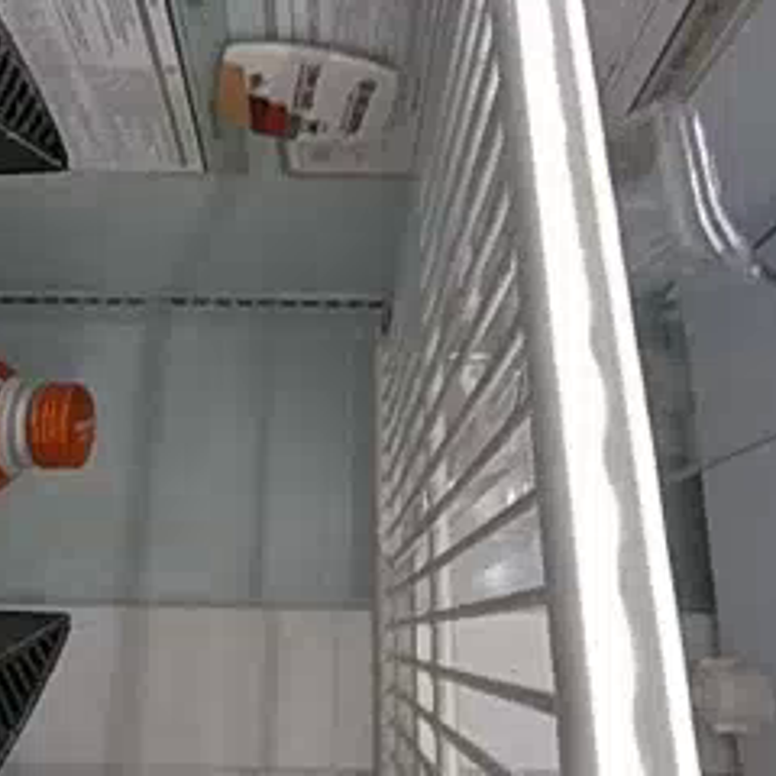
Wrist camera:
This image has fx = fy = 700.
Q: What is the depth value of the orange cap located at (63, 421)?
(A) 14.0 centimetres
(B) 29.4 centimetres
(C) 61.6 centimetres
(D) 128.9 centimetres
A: B
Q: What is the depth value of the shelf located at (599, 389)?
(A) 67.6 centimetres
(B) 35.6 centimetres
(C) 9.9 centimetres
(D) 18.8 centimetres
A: C
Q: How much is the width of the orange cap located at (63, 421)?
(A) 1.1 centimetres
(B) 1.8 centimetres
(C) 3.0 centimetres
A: C
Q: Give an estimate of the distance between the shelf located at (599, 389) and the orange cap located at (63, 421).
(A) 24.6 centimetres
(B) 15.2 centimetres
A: A
